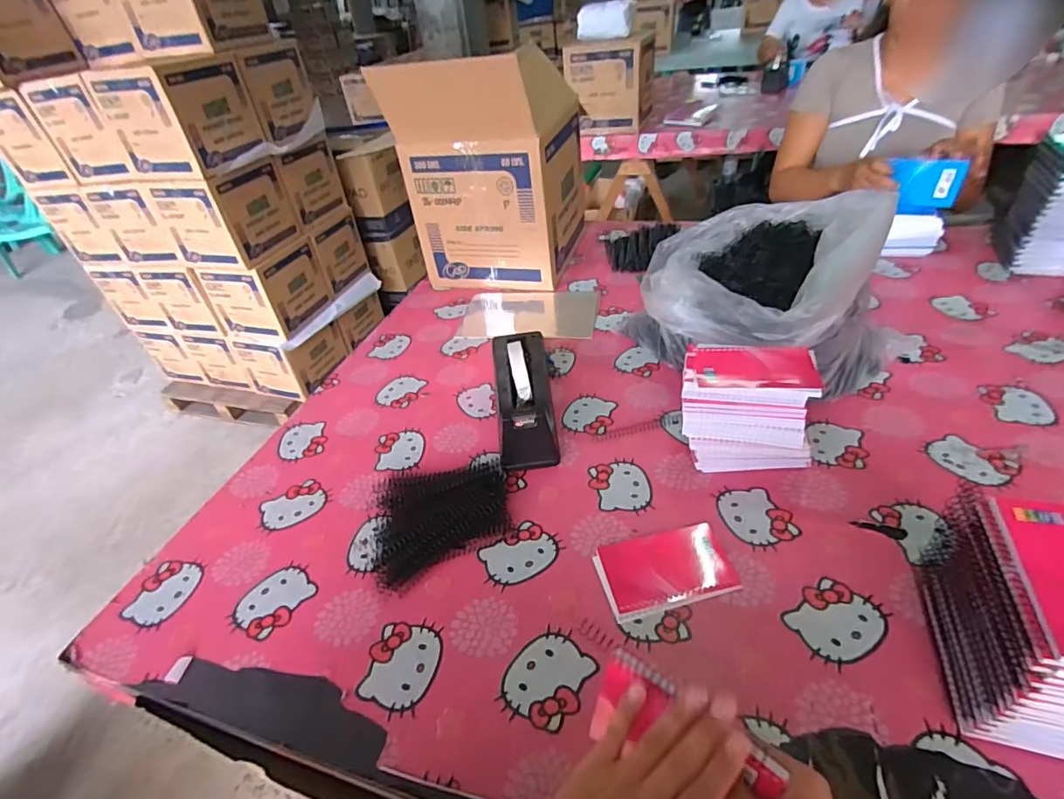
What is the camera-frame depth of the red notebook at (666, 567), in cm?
54.4
